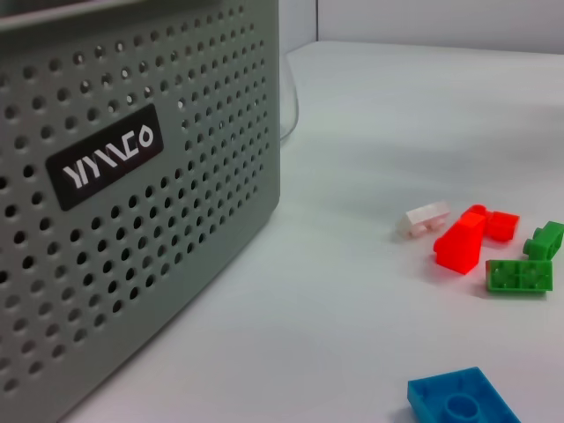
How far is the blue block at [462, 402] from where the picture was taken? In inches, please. Close to 8.5 inches.
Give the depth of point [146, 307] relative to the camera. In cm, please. I'd estimate 25.1 centimeters.
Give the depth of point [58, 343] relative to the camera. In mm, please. Estimated at 210 millimeters.
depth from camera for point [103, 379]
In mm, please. It's about 238 millimeters away.
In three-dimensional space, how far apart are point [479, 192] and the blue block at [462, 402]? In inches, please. About 8.5 inches apart.
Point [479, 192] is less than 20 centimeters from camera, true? nope
